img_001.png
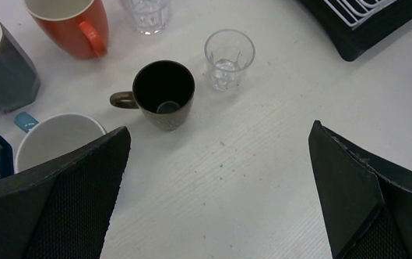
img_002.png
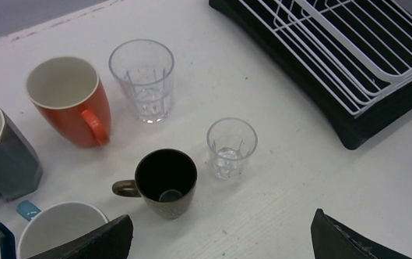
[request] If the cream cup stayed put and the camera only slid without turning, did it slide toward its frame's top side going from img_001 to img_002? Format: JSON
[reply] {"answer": "yes"}
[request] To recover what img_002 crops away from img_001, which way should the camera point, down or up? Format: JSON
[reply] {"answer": "down"}
